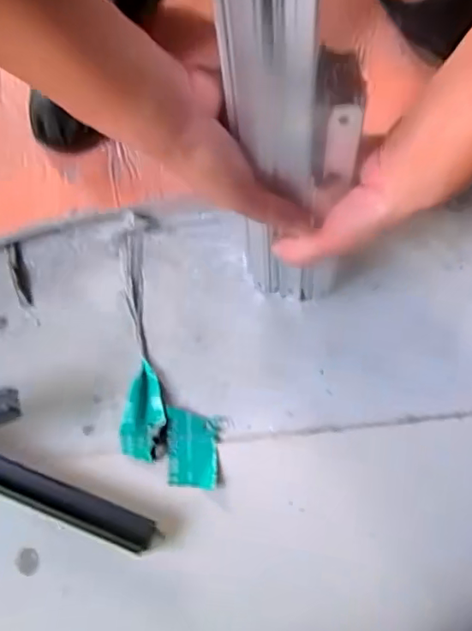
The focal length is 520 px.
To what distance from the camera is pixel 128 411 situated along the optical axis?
1.484ft

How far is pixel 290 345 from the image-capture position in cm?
47.7

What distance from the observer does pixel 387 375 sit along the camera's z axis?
18.08 inches

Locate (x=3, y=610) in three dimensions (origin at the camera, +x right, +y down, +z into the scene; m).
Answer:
(-0.179, 0.227, 0.409)

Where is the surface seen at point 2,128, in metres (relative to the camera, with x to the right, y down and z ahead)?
(-0.241, -0.193, 0.539)

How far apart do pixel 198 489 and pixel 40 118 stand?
1.246 feet

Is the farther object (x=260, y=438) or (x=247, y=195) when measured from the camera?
(x=260, y=438)

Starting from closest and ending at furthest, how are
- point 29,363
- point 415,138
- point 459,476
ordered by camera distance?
point 415,138, point 459,476, point 29,363

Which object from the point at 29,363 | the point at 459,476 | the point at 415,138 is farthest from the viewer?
the point at 29,363

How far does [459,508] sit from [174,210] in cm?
36.2

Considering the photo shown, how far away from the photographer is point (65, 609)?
413mm

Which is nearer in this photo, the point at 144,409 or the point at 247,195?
the point at 247,195

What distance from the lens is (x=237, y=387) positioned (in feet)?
1.529

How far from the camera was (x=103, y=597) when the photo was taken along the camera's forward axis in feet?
1.363

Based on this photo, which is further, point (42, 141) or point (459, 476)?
point (42, 141)

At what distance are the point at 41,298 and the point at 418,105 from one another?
365mm

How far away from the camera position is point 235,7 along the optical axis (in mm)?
234

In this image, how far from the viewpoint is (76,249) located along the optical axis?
1.671ft

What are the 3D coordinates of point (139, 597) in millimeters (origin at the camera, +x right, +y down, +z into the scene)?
(-75, 219, 413)

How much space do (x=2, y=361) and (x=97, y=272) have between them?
0.117 m

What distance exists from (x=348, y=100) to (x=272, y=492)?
0.302 meters

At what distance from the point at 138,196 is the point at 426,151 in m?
0.296

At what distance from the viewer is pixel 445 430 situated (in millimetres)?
445
